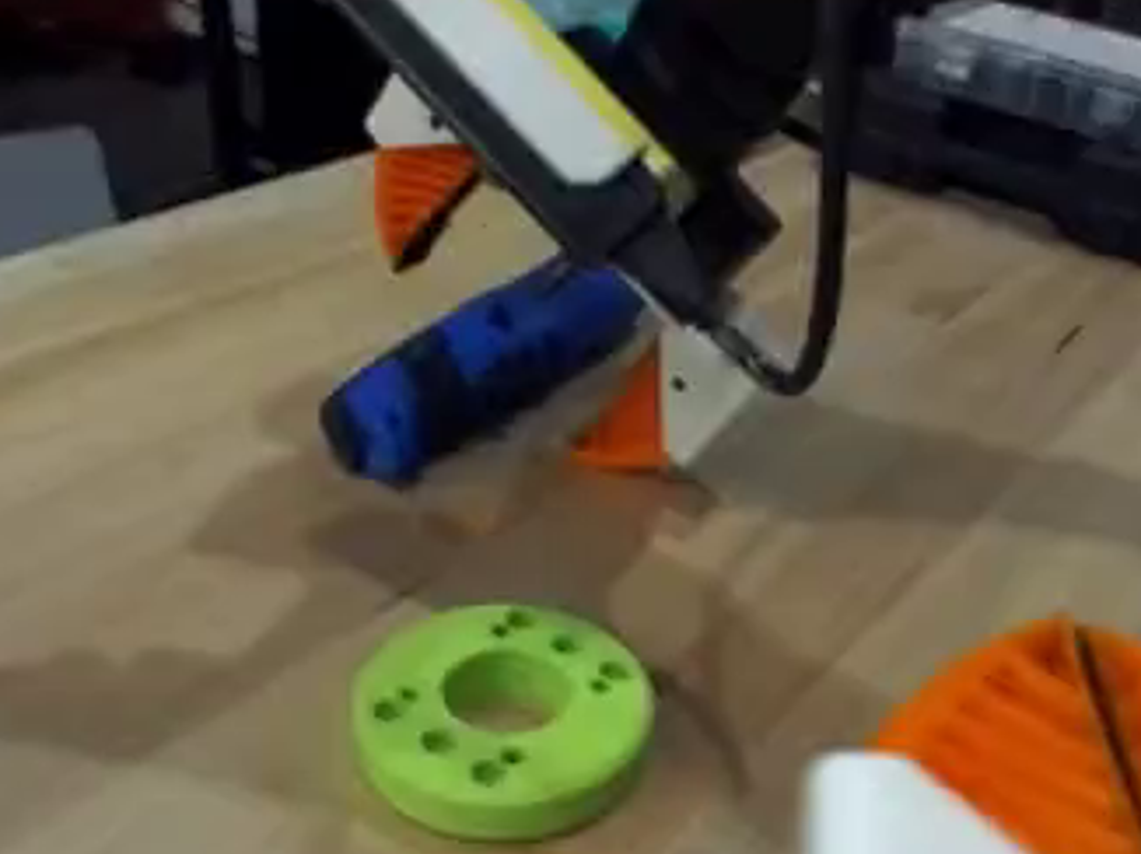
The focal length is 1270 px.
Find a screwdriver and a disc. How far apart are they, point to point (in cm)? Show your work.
Screwdriver: pixel (470, 362), depth ≈ 51.7 cm
Disc: pixel (505, 708), depth ≈ 39.9 cm
Offset in the image plane ≈ 13.7 cm
Depth offset = 51.7 − 39.9 = 11.8 cm
Total distance = √(offset in the image plane² + depth offset²) = √(13.7² + 11.8²) = 18.1 cm
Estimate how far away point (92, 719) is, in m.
0.38
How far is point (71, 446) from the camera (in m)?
0.49
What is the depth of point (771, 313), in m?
0.67
